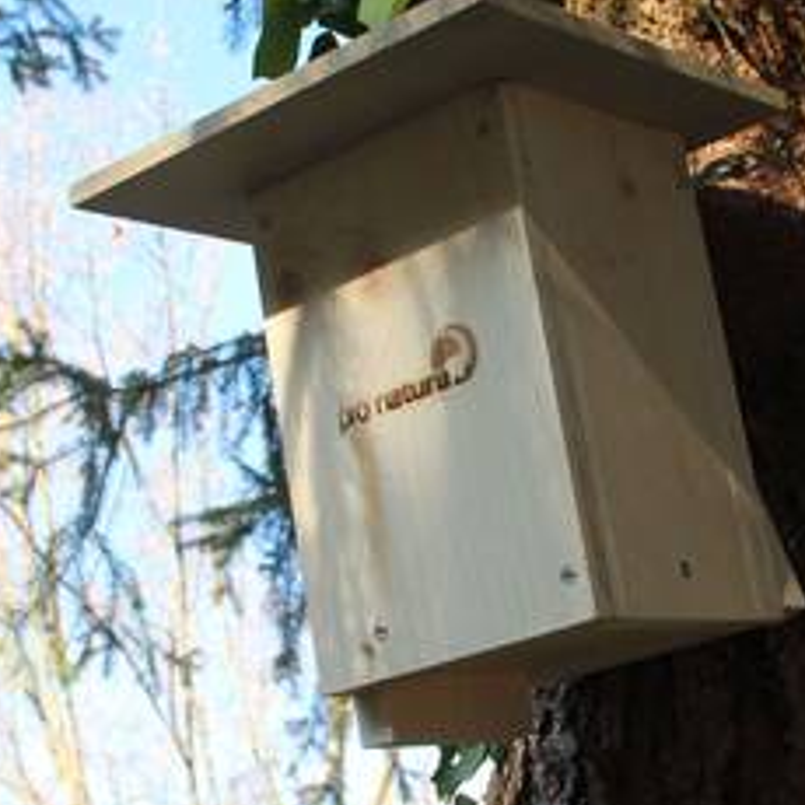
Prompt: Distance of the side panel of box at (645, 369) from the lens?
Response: Close to 4.0 feet.

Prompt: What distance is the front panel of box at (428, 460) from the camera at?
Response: The depth is 4.0 feet.

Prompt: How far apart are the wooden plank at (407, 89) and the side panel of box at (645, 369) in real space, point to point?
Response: Close to 0.5 feet.

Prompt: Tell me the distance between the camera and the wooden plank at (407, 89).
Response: Depth: 4.0 feet.

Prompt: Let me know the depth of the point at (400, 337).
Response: About 4.0 feet.

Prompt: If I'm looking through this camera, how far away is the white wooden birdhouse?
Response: It's about 3.9 feet away.

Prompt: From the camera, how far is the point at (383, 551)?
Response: Roughly 4.0 feet.

